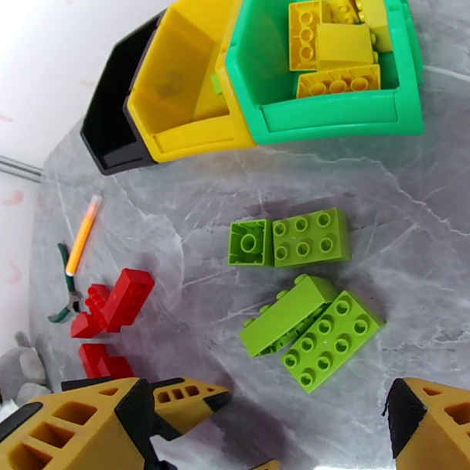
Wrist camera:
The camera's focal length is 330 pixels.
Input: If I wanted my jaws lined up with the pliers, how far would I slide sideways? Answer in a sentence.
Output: The horizontal offset in the image from the tool tip to the pliers is 285 mm left.
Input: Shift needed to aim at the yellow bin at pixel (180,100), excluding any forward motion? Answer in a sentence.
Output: The planar move that aligns the end effector with the yellow bin is 91 mm left and 69 mm up.
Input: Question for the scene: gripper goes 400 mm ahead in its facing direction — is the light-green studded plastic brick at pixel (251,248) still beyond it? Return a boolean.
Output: False
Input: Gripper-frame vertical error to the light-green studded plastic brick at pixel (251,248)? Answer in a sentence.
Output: The gripper's vertical error to the light-green studded plastic brick at pixel (251,248), expressed in its own frame, is 30 mm down.
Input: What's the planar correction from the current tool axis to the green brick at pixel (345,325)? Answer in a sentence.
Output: The alignment correction needed for the green brick at pixel (345,325) in the gripper's frame is 43 mm right and 45 mm down.
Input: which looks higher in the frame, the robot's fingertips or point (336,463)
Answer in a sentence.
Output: The robot's fingertips are higher in the frame.
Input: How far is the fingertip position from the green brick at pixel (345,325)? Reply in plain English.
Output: Distance from the fingertips to the green brick at pixel (345,325): 103 mm.
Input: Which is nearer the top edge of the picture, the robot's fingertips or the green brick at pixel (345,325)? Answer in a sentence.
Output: The green brick at pixel (345,325) is nearer the top of the picture than the robot's fingertips.
